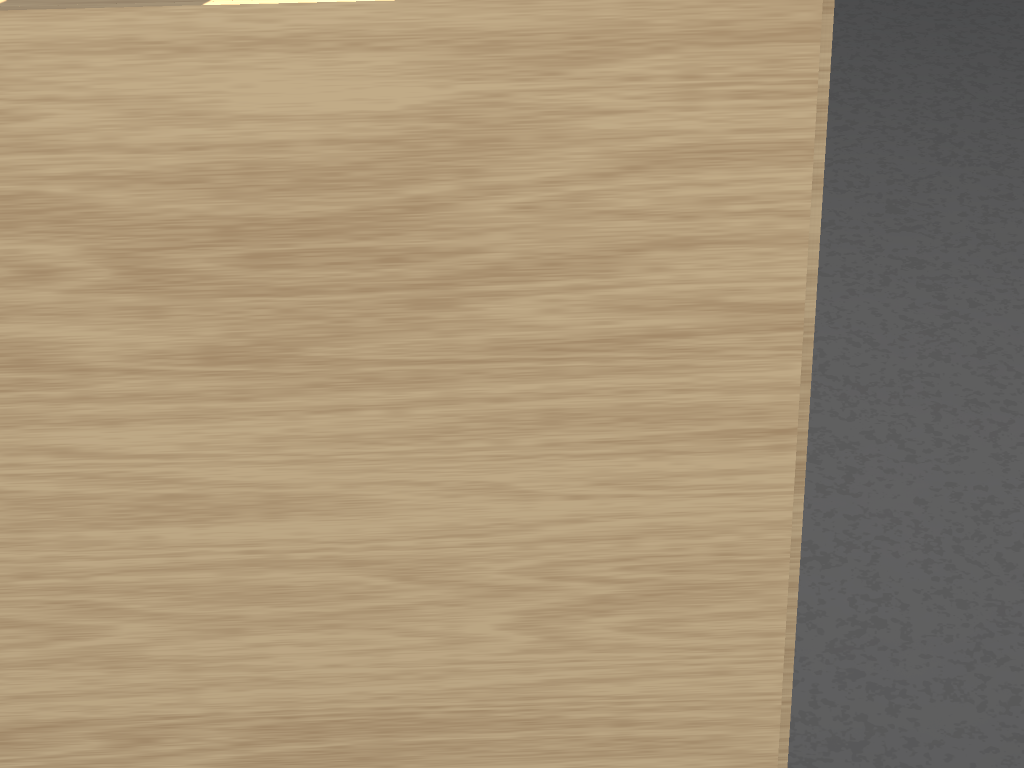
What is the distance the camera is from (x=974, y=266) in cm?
213.0

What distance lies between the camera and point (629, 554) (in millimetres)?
1193

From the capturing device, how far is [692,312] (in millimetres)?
1126

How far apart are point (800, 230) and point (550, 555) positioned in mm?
203

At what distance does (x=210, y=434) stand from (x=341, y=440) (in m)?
0.060

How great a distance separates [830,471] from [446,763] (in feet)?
2.215

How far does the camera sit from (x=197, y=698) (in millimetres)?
1225

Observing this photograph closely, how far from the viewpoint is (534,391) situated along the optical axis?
1143 millimetres

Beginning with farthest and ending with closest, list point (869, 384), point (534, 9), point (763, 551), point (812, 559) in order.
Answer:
point (869, 384) > point (812, 559) > point (763, 551) > point (534, 9)

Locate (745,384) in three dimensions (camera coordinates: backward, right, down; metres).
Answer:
(-1.146, 0.107, 0.000)

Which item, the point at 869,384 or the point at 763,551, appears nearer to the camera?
the point at 763,551

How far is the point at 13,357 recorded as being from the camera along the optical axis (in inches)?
44.16

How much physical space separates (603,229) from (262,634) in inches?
10.60

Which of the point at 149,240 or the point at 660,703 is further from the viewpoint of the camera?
the point at 660,703

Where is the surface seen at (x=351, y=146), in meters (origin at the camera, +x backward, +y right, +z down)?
(-1.075, -0.069, -0.102)

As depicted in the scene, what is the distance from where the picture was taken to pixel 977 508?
1.816 meters

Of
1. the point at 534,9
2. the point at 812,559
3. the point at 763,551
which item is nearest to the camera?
the point at 534,9

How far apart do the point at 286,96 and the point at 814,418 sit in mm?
934

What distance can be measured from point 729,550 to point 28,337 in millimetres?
344

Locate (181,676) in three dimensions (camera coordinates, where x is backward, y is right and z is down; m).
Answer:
(-1.218, -0.161, 0.142)

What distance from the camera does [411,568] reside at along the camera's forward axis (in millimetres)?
1191

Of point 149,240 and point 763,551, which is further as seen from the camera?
point 763,551

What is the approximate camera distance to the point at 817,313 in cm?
206.4
